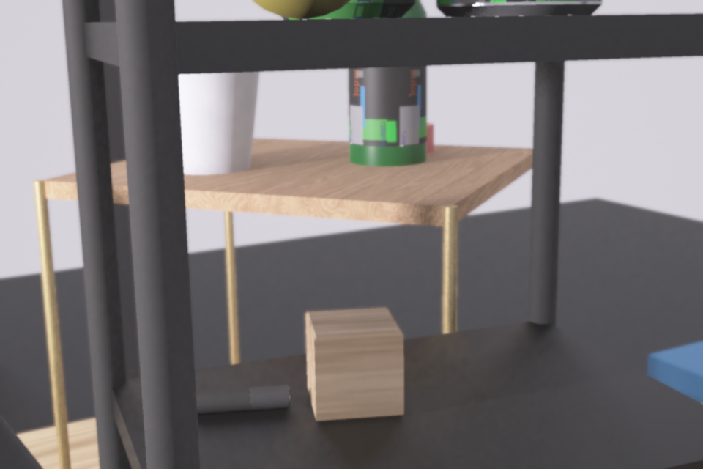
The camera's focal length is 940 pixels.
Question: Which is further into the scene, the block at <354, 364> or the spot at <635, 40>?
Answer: block at <354, 364>

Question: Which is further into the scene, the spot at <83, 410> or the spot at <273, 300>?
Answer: spot at <273, 300>

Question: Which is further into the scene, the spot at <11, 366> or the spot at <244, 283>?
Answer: spot at <244, 283>

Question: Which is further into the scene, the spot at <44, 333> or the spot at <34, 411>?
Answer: spot at <44, 333>

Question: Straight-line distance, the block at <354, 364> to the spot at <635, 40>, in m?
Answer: 0.18

